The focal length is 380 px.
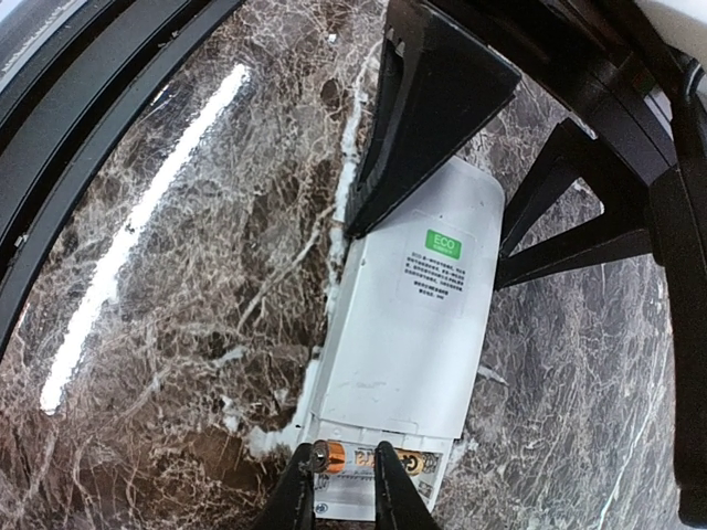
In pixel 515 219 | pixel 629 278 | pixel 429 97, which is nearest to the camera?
pixel 429 97

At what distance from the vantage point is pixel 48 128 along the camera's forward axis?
0.098 meters

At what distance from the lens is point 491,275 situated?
0.133 metres

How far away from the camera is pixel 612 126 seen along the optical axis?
6.5 cm

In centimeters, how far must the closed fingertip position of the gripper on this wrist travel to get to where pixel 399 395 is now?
2.9

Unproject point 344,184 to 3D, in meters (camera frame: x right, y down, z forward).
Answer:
(0.000, -0.030, 0.136)

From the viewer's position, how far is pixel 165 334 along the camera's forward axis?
0.108 m

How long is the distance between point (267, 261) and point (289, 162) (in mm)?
36

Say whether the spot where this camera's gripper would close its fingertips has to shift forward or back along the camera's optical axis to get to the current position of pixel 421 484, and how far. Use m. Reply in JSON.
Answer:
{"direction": "forward", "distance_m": 0.025}

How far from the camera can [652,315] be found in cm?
21.3

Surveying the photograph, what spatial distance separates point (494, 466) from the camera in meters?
0.145

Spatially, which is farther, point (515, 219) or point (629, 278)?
point (629, 278)

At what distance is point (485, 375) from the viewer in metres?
0.148

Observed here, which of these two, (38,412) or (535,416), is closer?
(38,412)

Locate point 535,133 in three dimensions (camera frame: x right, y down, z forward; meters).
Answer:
(0.106, -0.074, 0.183)

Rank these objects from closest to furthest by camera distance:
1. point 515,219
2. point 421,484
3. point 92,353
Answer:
point 92,353 → point 421,484 → point 515,219

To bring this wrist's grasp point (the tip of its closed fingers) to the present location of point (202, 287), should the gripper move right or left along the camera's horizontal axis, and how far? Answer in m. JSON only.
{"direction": "left", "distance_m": 0.045}

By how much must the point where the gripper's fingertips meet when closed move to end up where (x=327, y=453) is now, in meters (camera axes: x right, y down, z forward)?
(-0.004, -0.007, -0.011)

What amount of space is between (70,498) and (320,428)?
0.297 feet

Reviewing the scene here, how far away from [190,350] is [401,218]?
0.080 meters

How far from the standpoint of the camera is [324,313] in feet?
0.417

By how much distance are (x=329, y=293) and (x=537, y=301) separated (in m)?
0.104

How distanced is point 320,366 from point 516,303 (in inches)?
3.73

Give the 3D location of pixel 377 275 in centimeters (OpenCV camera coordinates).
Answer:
(1.0, 0.3, 11.6)

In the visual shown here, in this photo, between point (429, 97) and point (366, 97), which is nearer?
point (429, 97)

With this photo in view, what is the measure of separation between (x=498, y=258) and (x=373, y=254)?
0.057 metres

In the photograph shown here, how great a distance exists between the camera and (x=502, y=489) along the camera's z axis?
5.71 inches
